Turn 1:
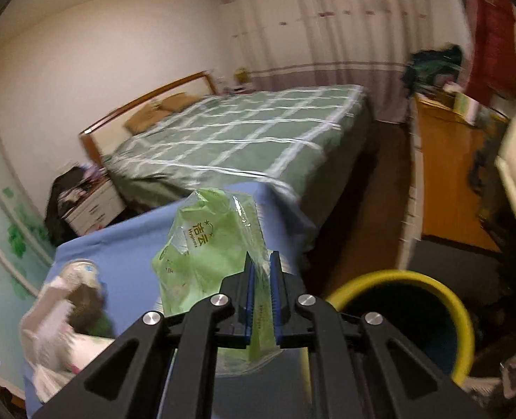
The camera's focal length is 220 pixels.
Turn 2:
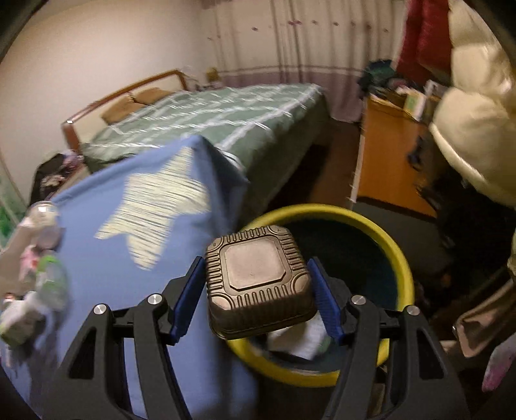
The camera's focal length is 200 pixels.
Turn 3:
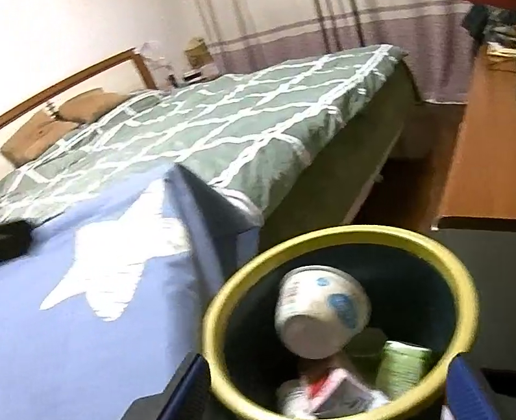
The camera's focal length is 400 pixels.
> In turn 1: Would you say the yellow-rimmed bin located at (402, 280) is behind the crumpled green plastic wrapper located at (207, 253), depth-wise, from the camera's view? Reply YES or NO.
YES
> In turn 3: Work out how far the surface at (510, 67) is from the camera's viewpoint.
47.9 inches
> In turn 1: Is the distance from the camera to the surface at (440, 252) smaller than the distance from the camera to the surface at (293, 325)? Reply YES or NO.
NO
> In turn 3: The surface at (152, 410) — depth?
3.4 inches
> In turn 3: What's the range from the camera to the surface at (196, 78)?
137.0 inches
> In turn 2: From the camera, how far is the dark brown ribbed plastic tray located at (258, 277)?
4.1 inches
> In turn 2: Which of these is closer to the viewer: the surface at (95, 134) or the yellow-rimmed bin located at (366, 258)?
The yellow-rimmed bin located at (366, 258)
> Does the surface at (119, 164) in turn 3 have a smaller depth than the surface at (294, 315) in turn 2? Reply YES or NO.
NO
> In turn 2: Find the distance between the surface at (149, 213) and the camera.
9.9 inches
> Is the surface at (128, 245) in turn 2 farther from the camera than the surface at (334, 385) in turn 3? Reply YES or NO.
NO
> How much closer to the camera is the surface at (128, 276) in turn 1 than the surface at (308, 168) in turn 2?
54.4 inches
